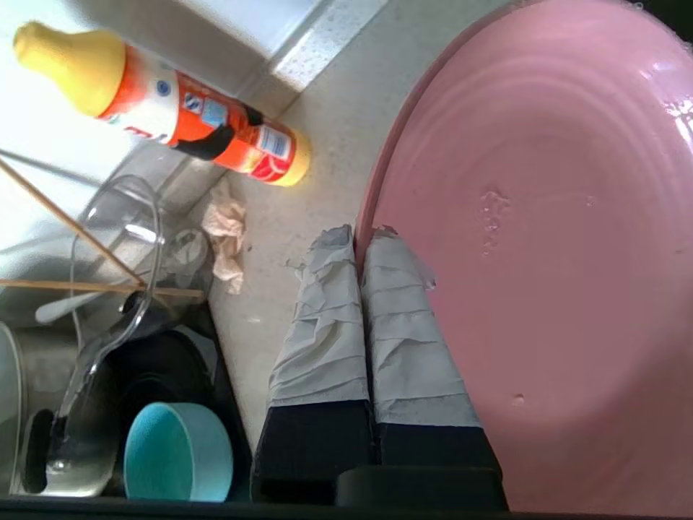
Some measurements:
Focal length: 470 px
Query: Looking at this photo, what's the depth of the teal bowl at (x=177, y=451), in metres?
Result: Approx. 0.456 m.
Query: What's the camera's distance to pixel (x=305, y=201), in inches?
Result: Approx. 17.3 in.
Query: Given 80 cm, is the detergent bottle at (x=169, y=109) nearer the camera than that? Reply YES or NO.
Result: YES.
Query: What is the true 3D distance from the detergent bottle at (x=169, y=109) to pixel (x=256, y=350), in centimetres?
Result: Approx. 23.4 cm.
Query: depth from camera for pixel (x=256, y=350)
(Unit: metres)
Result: Approx. 0.446 m.
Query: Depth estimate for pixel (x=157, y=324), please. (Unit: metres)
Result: Approx. 0.501 m.
